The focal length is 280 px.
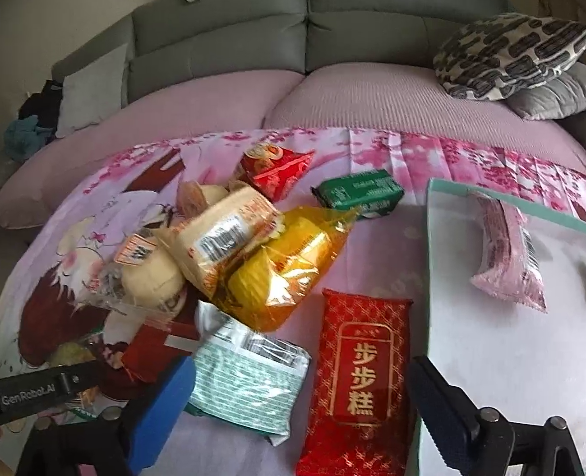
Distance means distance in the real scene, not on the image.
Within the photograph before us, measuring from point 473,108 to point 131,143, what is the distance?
2.268 feet

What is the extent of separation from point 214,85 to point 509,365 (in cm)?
88.6

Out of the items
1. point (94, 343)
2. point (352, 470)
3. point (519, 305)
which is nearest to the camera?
point (352, 470)

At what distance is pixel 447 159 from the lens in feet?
0.96

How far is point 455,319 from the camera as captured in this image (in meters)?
0.15

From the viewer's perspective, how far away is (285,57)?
0.81 metres

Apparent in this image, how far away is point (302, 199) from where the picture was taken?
25.9 cm

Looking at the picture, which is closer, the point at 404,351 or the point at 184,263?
the point at 404,351

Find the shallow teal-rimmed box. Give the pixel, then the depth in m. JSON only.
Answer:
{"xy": [519, 388], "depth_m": 0.111}

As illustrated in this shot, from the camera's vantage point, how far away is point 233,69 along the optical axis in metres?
0.83

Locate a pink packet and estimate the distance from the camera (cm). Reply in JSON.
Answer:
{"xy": [508, 257], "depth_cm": 14.1}

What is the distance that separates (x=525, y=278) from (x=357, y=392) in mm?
133

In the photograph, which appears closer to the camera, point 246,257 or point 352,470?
point 352,470

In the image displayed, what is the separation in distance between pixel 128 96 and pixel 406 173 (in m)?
1.22

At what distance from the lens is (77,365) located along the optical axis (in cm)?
12.7

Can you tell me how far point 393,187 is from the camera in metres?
0.22

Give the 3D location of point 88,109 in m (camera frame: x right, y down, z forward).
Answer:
(-0.869, -0.594, 0.862)

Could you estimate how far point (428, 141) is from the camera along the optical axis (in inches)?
12.83

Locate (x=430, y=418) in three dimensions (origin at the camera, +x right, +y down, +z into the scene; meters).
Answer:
(0.048, 0.060, 0.071)

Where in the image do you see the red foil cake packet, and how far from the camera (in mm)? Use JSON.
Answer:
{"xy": [359, 388], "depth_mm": 129}
